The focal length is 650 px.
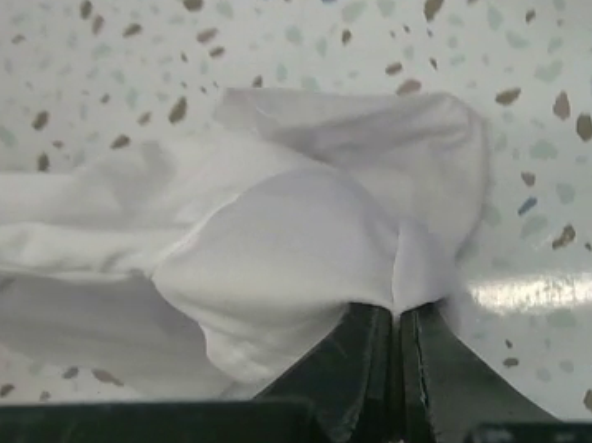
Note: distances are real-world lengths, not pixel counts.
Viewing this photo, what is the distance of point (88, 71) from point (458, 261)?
38.0cm

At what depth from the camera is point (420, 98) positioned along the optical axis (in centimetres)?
48.1

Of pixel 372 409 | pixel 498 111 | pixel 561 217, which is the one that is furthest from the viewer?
pixel 498 111

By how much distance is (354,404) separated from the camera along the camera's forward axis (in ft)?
0.256

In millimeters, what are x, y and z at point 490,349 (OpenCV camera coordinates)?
(131, 87, 425)

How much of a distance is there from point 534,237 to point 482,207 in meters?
0.043

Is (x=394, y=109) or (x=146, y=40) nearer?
(x=394, y=109)

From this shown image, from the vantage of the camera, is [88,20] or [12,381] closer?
[12,381]

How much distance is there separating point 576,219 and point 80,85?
446mm

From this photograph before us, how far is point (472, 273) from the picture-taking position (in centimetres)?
44.3

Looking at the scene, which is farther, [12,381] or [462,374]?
[12,381]

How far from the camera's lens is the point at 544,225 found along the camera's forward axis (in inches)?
16.94

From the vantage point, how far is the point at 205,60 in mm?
573

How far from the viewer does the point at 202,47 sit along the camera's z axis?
577 millimetres

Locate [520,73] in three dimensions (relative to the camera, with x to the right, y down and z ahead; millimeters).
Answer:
(165, -110, 463)

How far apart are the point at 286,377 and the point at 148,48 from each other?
21.77 inches

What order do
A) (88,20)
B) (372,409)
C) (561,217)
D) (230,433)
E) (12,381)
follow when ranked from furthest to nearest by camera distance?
1. (88,20)
2. (12,381)
3. (561,217)
4. (372,409)
5. (230,433)

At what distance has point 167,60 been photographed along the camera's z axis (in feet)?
1.929

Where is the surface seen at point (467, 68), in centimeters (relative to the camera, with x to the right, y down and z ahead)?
(12.9, -11.6, 47.9)

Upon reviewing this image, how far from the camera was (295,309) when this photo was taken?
0.507ft

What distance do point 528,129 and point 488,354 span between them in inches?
6.41

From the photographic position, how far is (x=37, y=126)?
0.625 metres

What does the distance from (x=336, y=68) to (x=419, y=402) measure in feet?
1.532
